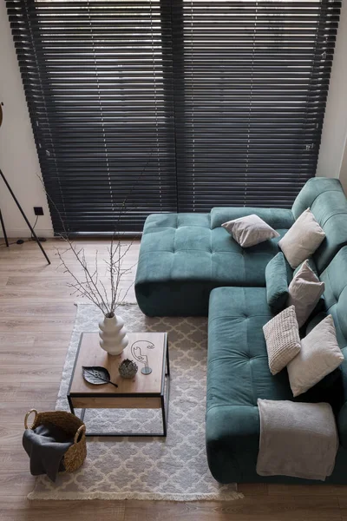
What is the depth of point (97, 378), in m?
2.824
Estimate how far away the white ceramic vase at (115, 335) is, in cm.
285.7
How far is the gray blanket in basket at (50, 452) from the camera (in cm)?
266.0
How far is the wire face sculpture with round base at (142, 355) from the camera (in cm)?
298.4
